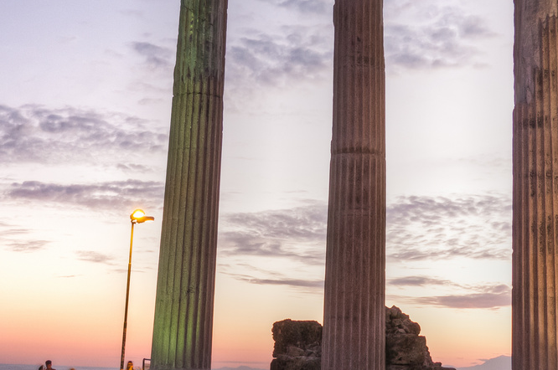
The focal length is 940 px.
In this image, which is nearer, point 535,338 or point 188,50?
point 535,338

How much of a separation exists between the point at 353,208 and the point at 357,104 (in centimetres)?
214

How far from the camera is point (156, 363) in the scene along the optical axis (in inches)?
777

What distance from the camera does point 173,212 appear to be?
20.3 m

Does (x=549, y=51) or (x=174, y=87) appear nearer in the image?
(x=549, y=51)

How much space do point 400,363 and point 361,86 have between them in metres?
7.47

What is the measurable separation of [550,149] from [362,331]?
5046 mm

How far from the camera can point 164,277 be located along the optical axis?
20.1 metres

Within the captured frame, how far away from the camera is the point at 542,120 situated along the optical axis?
56.7 feet

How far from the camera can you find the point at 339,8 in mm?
19693

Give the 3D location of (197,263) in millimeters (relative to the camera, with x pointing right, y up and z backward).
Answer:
(-1705, -1623, -19972)

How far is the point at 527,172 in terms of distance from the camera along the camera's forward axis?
17.3 metres

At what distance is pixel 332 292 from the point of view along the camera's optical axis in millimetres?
18799

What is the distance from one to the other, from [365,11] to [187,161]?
5.00m

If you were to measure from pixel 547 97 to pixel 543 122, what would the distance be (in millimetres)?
481

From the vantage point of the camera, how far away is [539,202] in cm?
1709

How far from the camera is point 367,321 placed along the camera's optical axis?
18.5m

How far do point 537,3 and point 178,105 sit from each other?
8015mm

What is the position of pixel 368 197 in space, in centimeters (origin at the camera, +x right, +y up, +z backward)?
(180, -23, -1887)

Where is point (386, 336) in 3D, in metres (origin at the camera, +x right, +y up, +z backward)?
(2.66, -3.72, -23.37)
